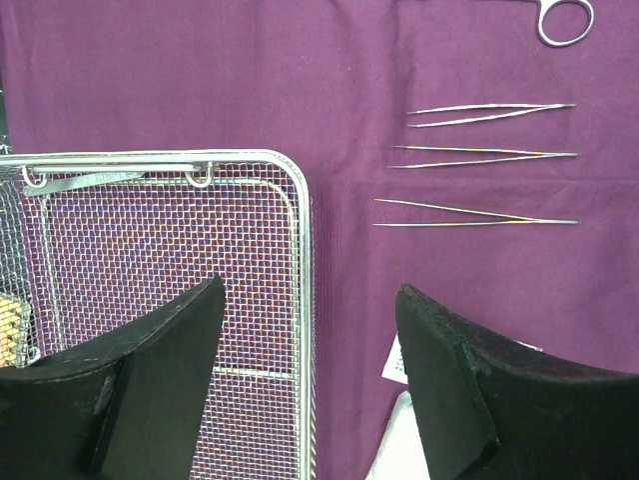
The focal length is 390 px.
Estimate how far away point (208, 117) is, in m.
0.281
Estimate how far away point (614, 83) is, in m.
0.234
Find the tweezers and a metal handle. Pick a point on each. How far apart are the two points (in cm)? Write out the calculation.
Tweezers: at (513, 219), depth ~ 25.8 cm
Metal handle: at (544, 37), depth ~ 23.4 cm
Gap across the image ~ 10.9 cm
Depth gap = 25.8 - 23.4 = 2.4 cm
Distance = sqrt(gap across the image**2 + depth gap**2) = sqrt(10.9**2 + 2.4**2) = 11.2 cm
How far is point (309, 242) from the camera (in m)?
0.218
